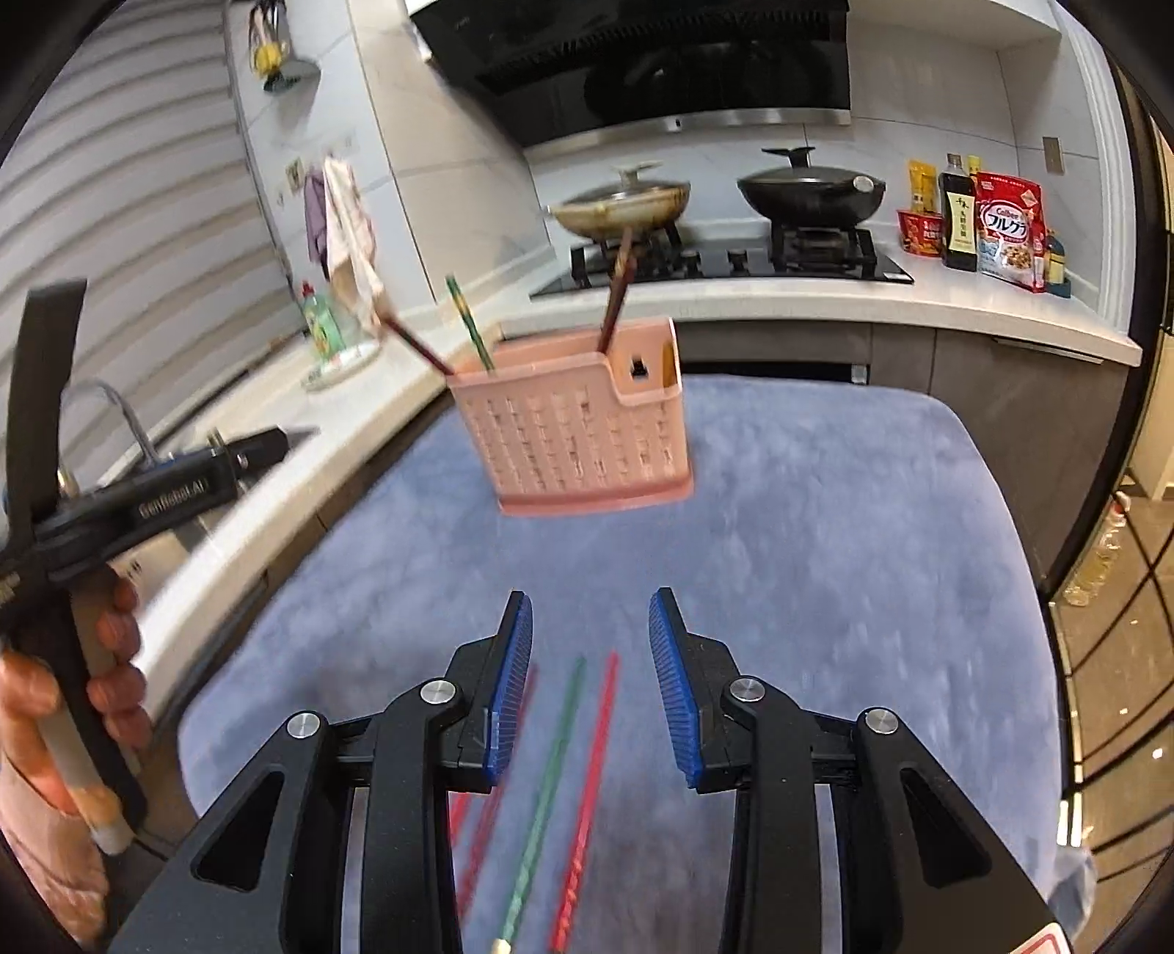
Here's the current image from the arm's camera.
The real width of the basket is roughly 18.1 centimetres.
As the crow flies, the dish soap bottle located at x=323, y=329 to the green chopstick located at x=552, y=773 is 111.3 centimetres.
